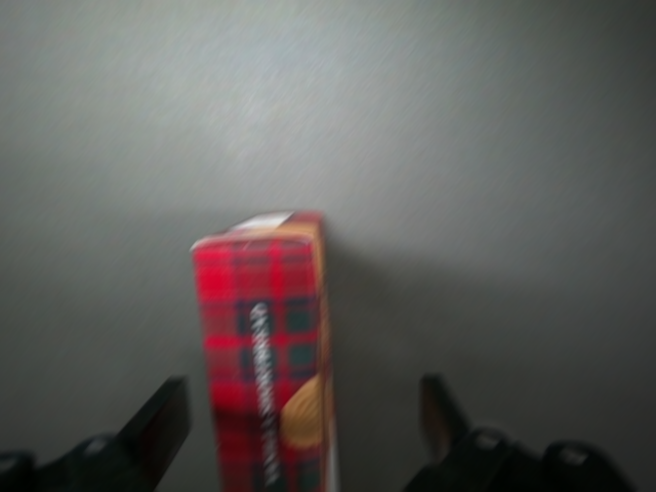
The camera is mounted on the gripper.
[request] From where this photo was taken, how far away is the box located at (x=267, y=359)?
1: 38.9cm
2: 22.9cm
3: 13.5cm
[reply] 3
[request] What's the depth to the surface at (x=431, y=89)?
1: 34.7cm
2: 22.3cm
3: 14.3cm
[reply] 2
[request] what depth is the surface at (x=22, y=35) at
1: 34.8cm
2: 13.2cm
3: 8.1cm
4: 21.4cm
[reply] 4
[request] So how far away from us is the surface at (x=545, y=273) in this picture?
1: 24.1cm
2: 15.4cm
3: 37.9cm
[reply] 1
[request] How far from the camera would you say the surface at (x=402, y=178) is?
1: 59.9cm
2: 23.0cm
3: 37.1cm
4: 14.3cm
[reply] 2
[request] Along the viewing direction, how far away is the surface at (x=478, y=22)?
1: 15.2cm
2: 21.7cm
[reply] 2
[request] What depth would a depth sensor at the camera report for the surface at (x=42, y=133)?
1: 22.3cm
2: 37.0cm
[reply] 1
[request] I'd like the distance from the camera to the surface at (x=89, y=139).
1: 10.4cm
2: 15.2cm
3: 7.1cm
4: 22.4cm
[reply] 4
